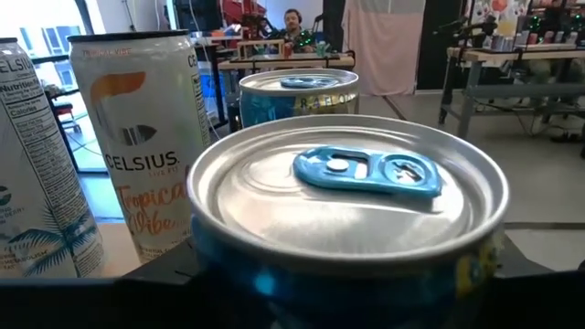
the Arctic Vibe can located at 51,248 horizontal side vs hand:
Left
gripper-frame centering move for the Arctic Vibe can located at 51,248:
156 millimetres left, 50 millimetres down
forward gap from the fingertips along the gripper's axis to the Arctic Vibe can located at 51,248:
51 millimetres
